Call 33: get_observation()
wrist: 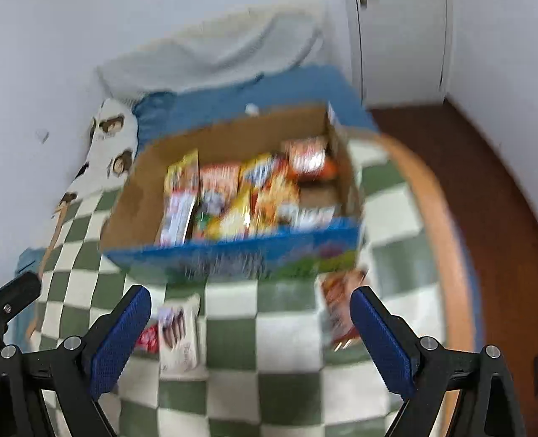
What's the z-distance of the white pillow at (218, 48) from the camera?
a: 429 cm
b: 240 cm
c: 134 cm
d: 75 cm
c
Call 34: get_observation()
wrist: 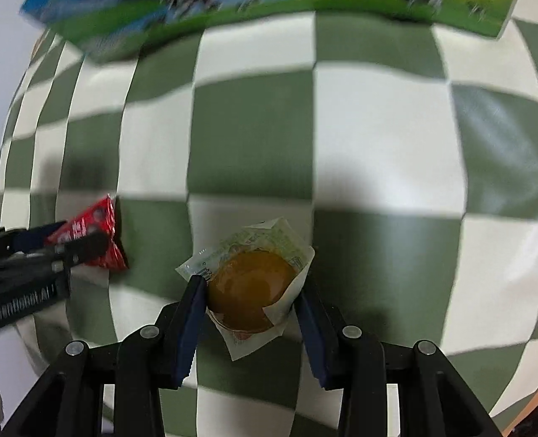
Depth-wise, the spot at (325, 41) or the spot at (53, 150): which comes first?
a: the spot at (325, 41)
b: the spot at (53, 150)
a
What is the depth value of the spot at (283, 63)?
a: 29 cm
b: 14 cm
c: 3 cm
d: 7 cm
b
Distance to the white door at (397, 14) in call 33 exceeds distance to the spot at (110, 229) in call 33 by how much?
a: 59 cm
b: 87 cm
b
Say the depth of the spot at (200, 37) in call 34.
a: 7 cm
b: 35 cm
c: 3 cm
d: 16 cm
d
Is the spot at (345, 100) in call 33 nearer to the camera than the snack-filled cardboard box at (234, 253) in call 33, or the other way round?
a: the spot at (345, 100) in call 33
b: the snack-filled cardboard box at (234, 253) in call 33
b
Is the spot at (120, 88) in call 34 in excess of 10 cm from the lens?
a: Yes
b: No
a
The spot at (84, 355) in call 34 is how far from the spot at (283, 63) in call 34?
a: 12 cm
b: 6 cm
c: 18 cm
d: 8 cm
c
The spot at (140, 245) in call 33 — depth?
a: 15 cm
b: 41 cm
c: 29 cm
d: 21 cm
b
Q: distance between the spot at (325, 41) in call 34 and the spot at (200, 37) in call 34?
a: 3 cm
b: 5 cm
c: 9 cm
c
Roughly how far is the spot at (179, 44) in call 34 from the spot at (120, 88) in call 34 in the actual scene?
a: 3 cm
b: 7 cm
b
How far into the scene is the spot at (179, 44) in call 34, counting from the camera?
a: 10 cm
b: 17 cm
b
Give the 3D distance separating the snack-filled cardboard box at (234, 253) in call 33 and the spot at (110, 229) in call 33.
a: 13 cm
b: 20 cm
b
